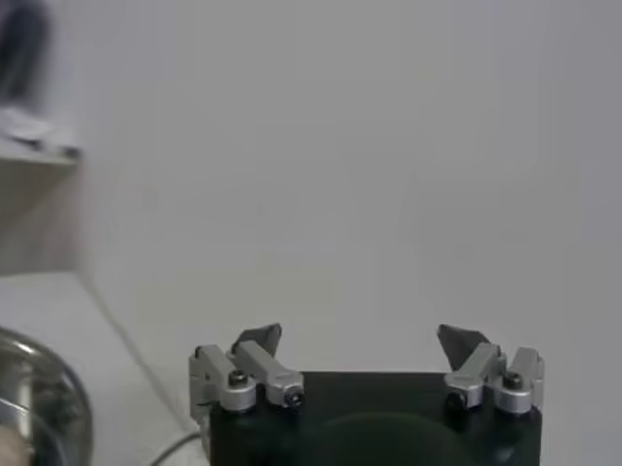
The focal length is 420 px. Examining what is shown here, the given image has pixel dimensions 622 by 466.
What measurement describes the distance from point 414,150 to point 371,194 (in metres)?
0.059

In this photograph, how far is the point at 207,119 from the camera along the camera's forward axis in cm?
58.5

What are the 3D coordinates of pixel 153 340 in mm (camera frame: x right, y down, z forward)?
(-252, 172, 686)

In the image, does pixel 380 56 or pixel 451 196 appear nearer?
pixel 451 196

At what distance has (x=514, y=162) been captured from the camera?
12.16 inches

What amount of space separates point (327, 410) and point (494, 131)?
0.269 meters

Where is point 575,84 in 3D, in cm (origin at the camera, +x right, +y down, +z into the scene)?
(19.0, -10.7, 28.2)

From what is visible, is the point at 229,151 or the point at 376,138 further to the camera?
the point at 229,151

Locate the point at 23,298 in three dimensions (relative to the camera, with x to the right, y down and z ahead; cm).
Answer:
(-50.3, 11.5, 76.2)

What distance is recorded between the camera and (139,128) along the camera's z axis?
71.8 centimetres

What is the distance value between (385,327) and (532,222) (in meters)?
0.159

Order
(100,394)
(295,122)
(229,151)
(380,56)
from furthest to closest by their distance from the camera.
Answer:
(100,394)
(229,151)
(295,122)
(380,56)

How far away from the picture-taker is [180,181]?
0.633 m

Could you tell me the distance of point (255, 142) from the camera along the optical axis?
1.686 feet

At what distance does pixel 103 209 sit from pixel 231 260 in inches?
15.52

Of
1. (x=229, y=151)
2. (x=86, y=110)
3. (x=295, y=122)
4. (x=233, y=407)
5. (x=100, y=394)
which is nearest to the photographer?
(x=233, y=407)

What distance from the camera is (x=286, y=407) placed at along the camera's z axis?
0.465 ft

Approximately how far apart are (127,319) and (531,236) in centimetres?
67.3

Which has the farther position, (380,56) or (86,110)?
(86,110)

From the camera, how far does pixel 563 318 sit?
283mm

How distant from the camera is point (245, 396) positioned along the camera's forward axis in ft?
0.460

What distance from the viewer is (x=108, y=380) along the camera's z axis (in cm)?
66.0

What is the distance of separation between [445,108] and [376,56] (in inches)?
3.75
